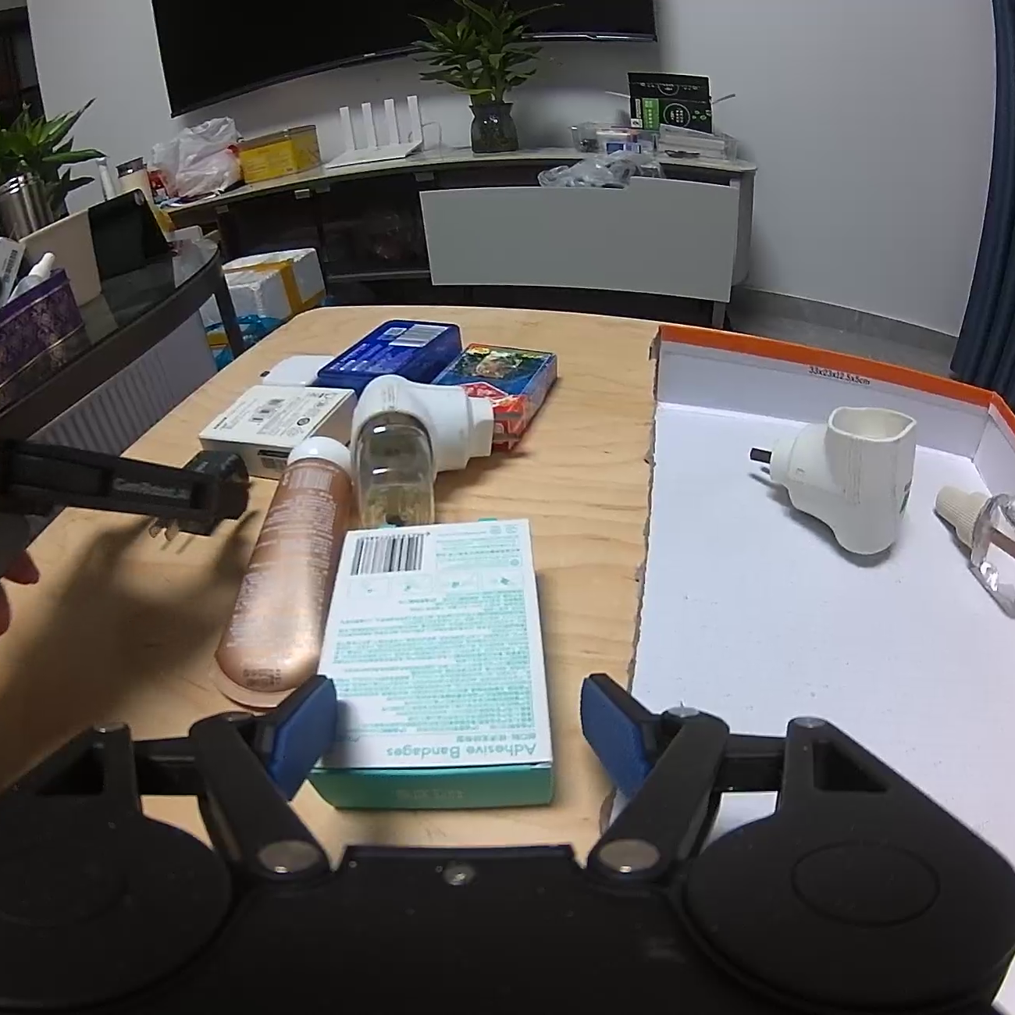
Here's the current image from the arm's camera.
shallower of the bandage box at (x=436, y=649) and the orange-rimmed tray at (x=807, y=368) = bandage box
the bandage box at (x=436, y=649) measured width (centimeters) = 7.0
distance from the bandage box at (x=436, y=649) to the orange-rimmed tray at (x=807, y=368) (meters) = 0.266
